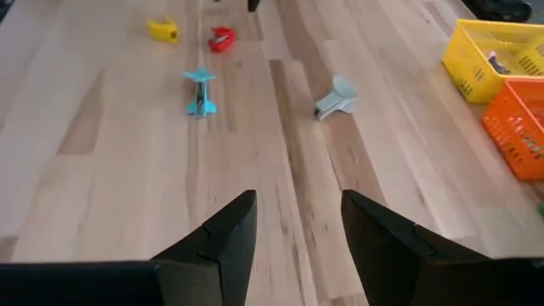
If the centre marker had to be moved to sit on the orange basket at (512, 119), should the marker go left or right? right
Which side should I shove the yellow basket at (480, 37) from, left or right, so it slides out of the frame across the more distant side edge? right
